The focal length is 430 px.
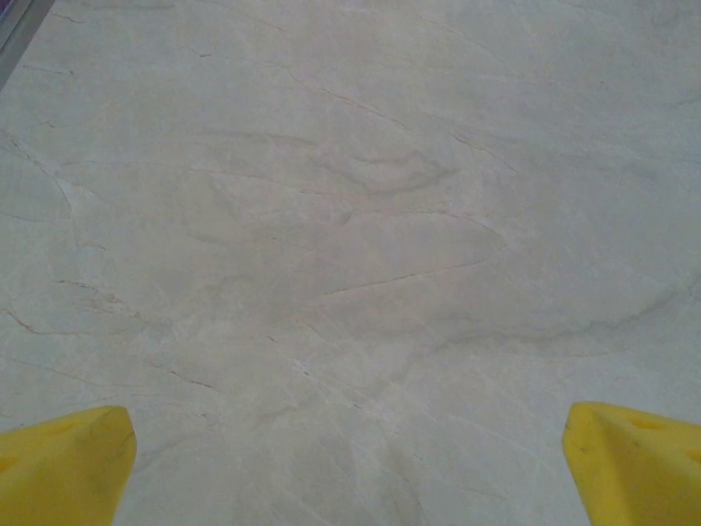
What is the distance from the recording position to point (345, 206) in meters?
0.28

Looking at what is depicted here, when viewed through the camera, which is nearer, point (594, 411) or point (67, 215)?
point (594, 411)

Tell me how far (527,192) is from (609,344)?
10.8 centimetres

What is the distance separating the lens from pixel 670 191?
29.4 cm

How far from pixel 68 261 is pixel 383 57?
10.42 inches

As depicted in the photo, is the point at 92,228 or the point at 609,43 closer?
the point at 92,228

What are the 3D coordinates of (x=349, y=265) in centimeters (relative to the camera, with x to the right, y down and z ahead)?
(0.3, 0.1, 25.9)

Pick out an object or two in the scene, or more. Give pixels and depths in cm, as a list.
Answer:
- table (351, 219): 27.3 cm

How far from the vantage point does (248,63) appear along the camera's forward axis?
326mm

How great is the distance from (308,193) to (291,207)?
1.5 centimetres

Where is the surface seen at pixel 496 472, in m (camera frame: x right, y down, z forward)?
(0.077, 0.105, 0.216)

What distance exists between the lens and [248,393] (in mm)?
226

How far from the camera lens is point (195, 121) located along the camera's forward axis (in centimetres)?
30.0

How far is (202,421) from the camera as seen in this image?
0.22m

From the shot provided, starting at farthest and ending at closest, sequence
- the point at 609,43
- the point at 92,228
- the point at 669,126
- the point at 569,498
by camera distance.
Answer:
the point at 609,43 → the point at 669,126 → the point at 92,228 → the point at 569,498

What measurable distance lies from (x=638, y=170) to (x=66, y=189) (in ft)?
1.27

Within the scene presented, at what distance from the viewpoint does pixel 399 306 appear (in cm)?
25.0

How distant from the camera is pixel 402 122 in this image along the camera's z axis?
30.8 cm
